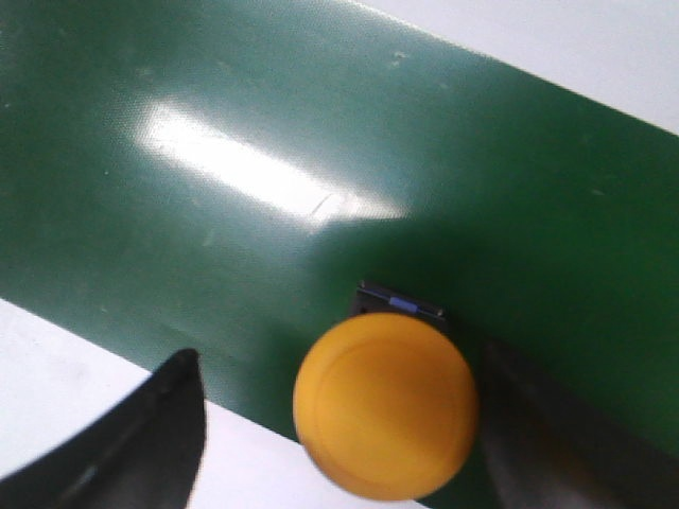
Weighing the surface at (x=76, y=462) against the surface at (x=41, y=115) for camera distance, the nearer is the surface at (x=76, y=462).
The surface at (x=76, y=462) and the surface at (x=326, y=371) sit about 2 in from each other.
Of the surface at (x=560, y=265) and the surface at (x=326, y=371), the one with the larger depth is the surface at (x=560, y=265).
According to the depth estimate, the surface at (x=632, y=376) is 7 in from the camera.
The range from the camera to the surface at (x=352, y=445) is 4 in.
